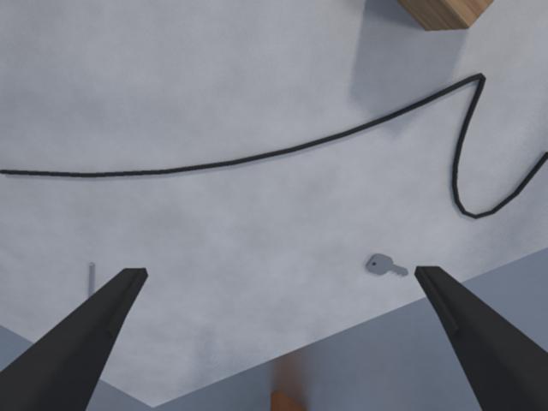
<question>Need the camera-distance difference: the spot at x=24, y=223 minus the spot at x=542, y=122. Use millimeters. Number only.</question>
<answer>50</answer>
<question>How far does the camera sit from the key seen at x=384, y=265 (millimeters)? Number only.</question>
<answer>249</answer>
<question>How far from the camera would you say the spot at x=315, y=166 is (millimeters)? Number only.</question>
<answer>206</answer>
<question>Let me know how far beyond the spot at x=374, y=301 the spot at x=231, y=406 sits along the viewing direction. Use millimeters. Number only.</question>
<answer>1476</answer>
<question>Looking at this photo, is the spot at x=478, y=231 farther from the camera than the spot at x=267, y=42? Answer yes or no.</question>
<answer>Yes</answer>
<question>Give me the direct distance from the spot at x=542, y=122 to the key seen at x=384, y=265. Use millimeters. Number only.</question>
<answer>149</answer>
